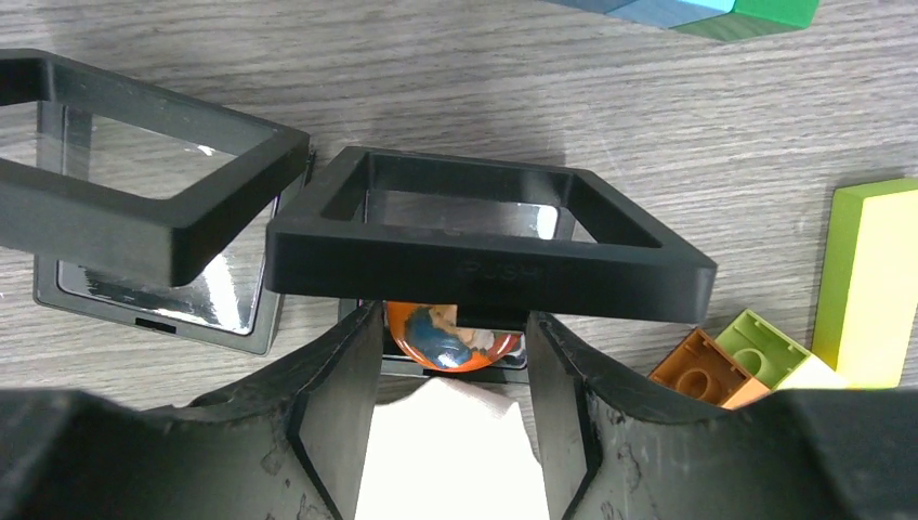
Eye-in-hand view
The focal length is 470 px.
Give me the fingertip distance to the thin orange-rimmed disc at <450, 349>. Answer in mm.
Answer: 11mm
